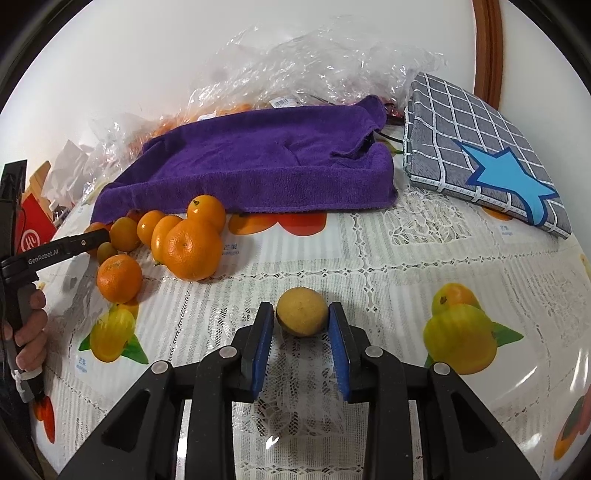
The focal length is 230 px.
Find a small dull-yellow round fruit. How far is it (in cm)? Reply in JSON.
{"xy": [302, 312], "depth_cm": 10.8}
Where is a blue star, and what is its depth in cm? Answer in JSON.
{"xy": [480, 148], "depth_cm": 20.9}
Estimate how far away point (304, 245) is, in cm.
16.4
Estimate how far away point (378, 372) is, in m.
0.063
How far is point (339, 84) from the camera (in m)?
0.314
